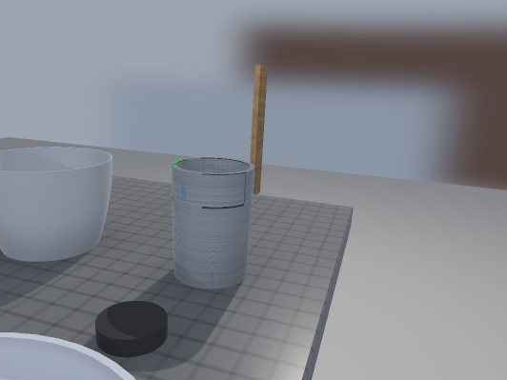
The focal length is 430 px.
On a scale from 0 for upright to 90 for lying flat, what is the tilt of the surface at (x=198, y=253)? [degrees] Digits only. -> 2
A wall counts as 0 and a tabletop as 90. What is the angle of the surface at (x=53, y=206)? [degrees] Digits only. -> 8
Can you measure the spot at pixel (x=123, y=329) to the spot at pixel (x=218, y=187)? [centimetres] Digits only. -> 12
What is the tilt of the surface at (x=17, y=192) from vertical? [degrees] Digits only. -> 5
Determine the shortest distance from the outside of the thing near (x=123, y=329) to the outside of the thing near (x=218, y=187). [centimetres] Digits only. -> 5
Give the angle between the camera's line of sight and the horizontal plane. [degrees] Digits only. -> 15
